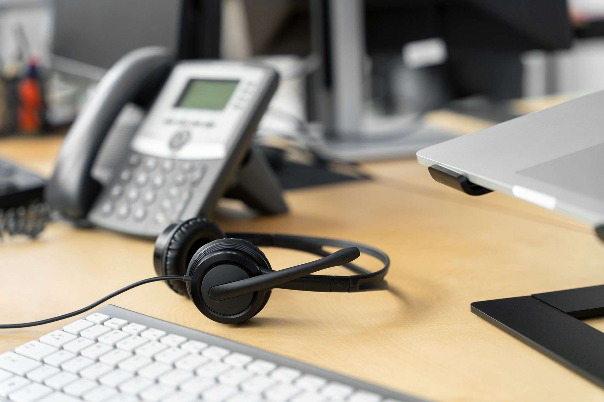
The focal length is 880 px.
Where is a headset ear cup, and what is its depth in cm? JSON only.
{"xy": [226, 272], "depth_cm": 54.6}
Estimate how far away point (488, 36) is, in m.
1.055
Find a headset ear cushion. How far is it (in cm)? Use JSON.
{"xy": [186, 247], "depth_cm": 60.6}
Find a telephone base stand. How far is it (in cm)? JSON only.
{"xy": [258, 185], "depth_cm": 80.8}
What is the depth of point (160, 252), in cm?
60.9
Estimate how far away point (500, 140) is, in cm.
55.9
